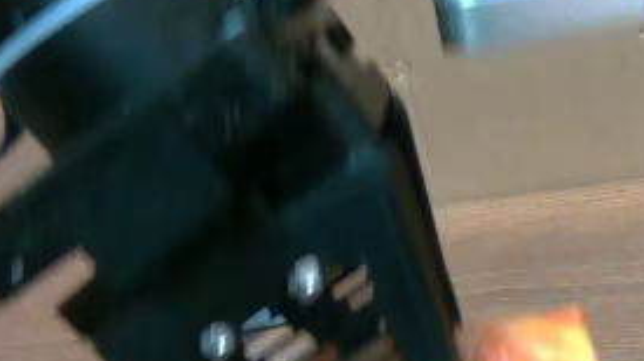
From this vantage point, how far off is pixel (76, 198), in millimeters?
~127 millimeters
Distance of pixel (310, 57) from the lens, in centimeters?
~13.4 centimeters
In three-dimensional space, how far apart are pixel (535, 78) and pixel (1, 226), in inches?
~20.1 inches
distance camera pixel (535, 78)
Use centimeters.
~58.1 centimeters
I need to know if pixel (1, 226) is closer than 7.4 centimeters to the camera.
no
